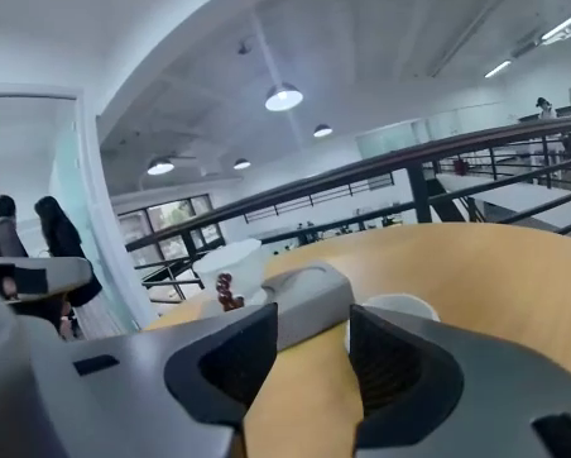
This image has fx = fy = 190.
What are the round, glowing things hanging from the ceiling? Pendant lamps
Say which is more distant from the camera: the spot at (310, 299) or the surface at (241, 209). surface at (241, 209)
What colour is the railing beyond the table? Black
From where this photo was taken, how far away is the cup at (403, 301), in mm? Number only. 180
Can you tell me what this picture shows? A gripper reaches over a wooden table holding white cups and a grey box-like object, with a railing, hanging lamps and a couple of people in a bright indoor space behind it.
